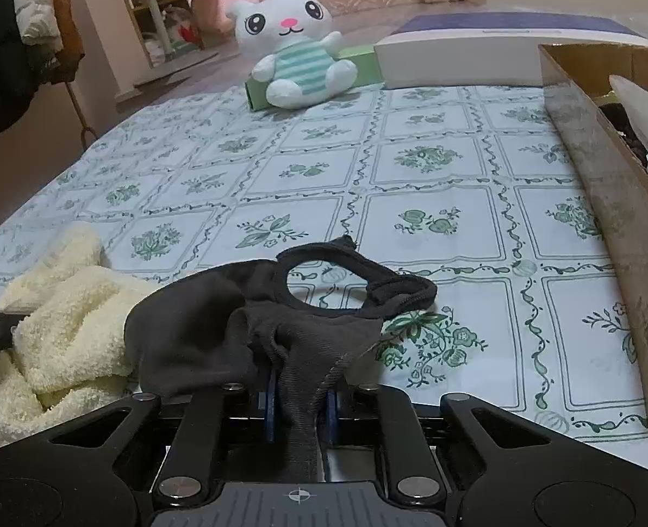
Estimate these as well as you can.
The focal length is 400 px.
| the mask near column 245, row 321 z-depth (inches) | 5.5 |
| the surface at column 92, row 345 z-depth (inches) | 5.9 |
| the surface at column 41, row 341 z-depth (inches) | 5.9 |
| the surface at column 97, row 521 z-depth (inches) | 1.7 |
